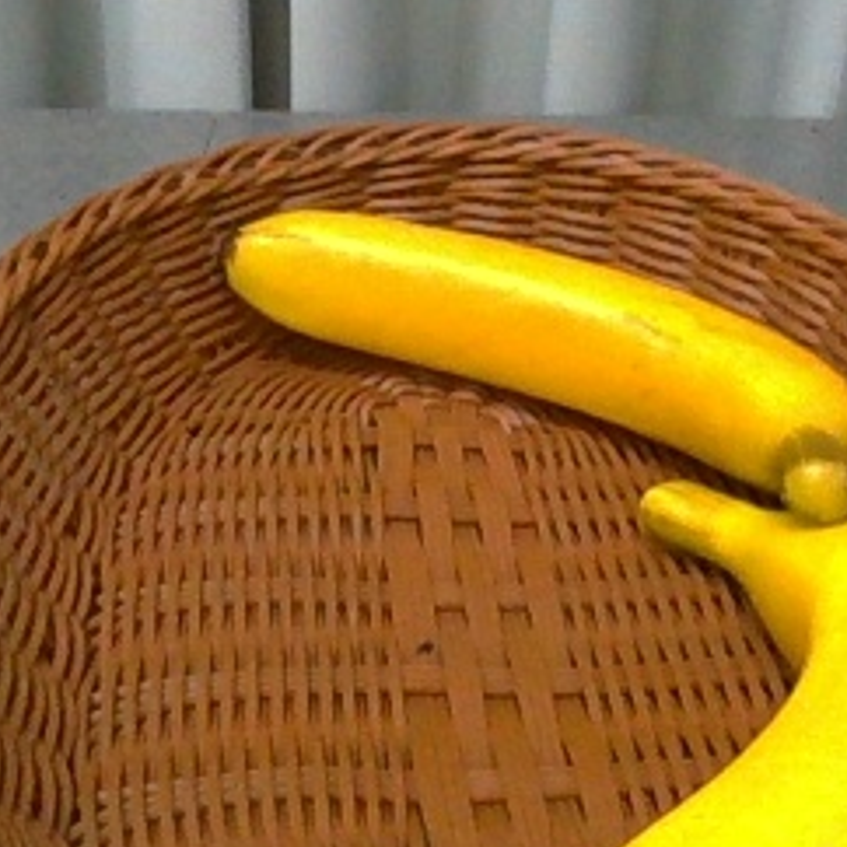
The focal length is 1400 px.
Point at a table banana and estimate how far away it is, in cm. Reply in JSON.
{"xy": [603, 341], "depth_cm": 36.4}
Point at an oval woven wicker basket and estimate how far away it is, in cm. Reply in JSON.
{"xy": [285, 656], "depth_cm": 31.2}
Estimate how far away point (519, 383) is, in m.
0.383
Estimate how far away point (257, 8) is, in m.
0.639
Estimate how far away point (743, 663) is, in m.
0.307
